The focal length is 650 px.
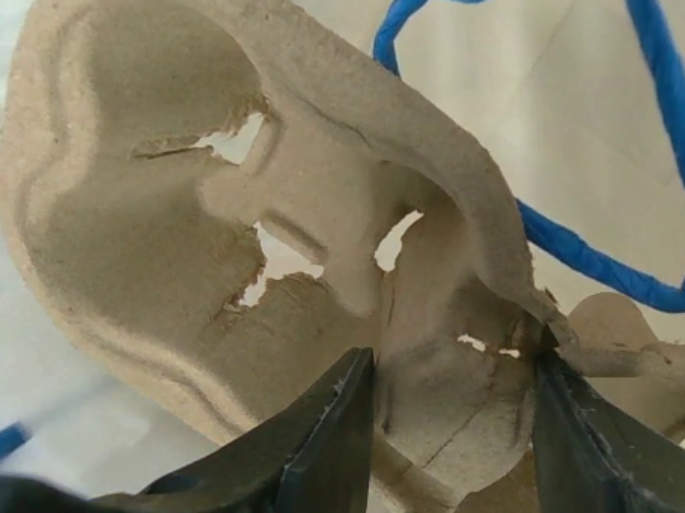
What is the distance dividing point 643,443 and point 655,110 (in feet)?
0.905

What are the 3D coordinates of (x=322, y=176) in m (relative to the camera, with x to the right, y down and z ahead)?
(-0.004, -0.019, 0.157)

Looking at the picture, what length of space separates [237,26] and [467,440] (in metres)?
0.087

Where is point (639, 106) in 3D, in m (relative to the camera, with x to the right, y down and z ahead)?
(0.152, -0.078, 0.316)

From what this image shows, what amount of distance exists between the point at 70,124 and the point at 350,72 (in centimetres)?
6.0

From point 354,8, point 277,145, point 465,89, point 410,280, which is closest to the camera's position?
point 410,280

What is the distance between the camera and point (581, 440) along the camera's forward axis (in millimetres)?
86

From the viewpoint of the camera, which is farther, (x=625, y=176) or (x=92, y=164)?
(x=625, y=176)

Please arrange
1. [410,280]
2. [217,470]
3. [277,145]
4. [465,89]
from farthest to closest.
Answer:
[465,89]
[277,145]
[410,280]
[217,470]

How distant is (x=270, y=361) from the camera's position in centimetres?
16.4

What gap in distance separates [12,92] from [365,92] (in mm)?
69

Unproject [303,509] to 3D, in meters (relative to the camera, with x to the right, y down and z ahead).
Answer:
(-0.004, 0.029, 0.076)

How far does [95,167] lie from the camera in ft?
0.467

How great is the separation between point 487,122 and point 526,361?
263 millimetres

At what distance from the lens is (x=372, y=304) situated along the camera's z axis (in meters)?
0.167

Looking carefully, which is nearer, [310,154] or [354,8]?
[310,154]

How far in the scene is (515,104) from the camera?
353 mm

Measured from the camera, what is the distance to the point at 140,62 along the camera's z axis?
134 millimetres

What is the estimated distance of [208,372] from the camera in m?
0.159

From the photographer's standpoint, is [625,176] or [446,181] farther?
[625,176]

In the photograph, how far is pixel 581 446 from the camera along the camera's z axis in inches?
3.34

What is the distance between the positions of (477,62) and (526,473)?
0.270 metres

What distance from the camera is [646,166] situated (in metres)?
0.320
